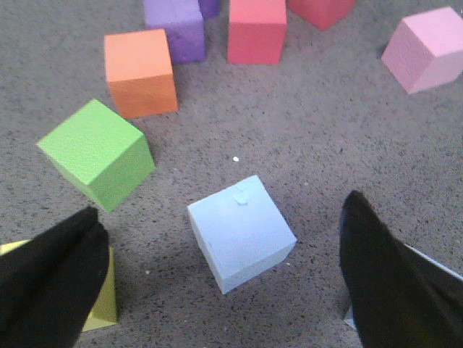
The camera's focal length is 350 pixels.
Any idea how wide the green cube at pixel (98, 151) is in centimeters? ~8.2 centimetres
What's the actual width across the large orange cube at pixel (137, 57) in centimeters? ~6.0 centimetres
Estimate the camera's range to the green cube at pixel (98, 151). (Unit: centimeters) ~28.3 centimetres
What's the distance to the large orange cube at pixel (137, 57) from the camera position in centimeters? ~33.7 centimetres
